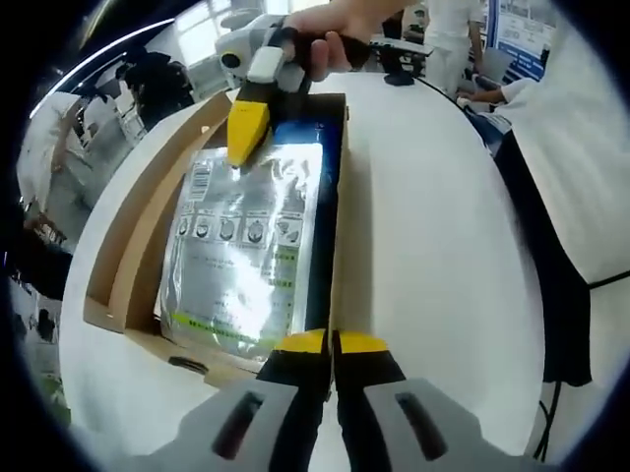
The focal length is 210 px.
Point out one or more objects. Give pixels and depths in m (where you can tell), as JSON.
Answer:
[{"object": "shoe box", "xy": [118, 265]}, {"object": "flat silver pouch", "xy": [241, 251], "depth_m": 0.137}, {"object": "round white table", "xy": [433, 246], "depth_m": 0.200}]

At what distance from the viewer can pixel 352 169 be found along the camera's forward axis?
10.50 inches

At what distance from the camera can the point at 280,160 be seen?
0.15 meters

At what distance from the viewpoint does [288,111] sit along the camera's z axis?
0.15 metres

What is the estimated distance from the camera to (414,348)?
0.501ft

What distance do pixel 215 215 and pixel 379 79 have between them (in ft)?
2.04

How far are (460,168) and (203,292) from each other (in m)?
0.35

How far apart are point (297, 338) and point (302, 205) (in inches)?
3.52

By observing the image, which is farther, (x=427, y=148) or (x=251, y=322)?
(x=427, y=148)

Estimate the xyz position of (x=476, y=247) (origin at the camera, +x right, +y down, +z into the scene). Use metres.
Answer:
(0.171, 0.009, 0.193)

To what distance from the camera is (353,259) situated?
203 millimetres

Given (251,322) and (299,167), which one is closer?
(251,322)

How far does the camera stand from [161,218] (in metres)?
0.14

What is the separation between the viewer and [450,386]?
0.13 m

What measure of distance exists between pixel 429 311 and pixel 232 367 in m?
0.17

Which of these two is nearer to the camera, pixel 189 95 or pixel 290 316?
pixel 290 316

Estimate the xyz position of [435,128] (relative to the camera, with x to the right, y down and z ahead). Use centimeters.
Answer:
(20.6, -21.2, 31.5)

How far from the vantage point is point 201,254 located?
0.448 ft
